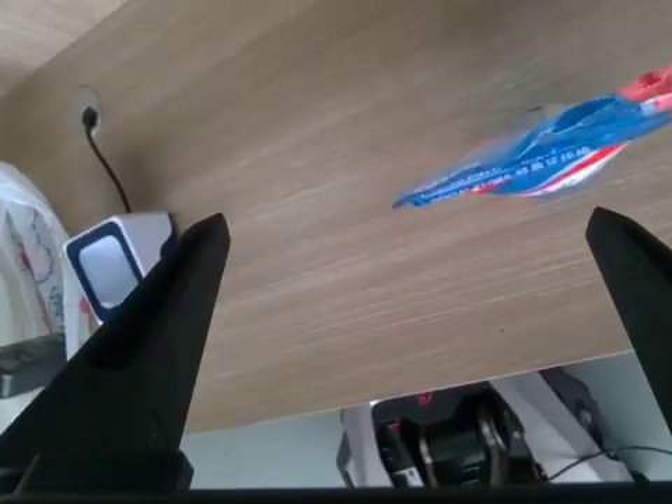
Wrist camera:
[request] So how much further back is the spot at pixel (361, 188) than the spot at pixel (559, 27), then?
[reply] 8.2 centimetres.
[request] I want to know how far the spot at pixel (415, 233) is from the camera.
[reply] 40.2 centimetres.
[request] Now determine: the spot at pixel (142, 62) or the spot at pixel (326, 380), which is farther from the camera?
[reply] The spot at pixel (142, 62).
